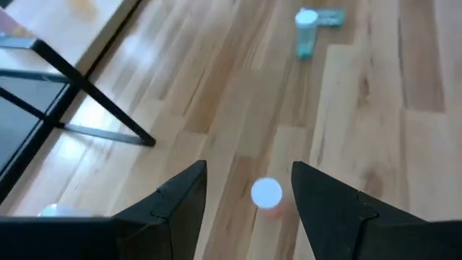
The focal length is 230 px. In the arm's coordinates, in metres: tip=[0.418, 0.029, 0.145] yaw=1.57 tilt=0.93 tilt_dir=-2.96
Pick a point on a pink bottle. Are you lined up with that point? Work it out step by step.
Pink bottle: at (266, 195)
Spot straight below the gripper: (279, 229)
Error right in the image: about -0.004 m
Error up in the image: about 0.017 m
Image right, in the arm's axes = (cos(yaw), sin(yaw)) = (cos(1.57), sin(1.57)) = (0.001, 1.000)
Image up, in the arm's axes = (-sin(yaw), cos(yaw)) = (-1.000, 0.001)
Move = error right * image right + error up * image up = -0.004 * (0.001, 1.000) + 0.017 * (-1.000, 0.001) = (-0.017, -0.004) m
Goal = tip + move = (0.418, 0.029) + (-0.017, -0.004) = (0.401, 0.025) m
Length of the move = sqrt((-0.017)^2 + (-0.004)^2) = 0.017 m
Lined up (within 0.02 m)? 0.017 < 0.02, so yes
